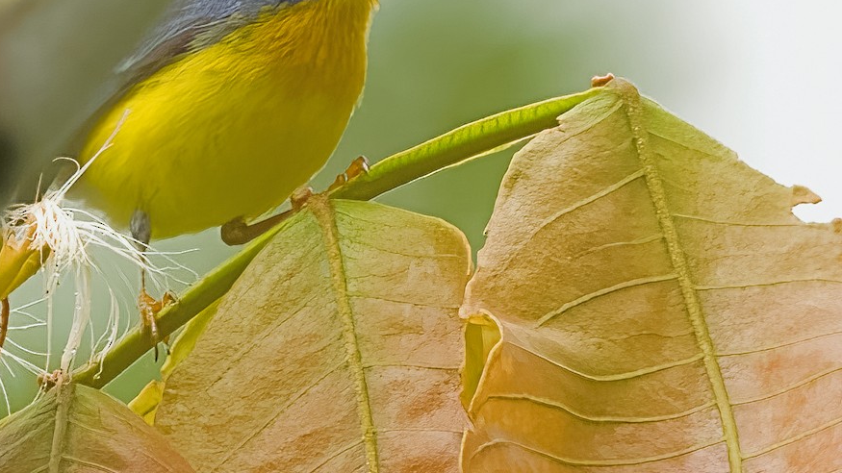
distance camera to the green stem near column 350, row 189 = 0.297 metres
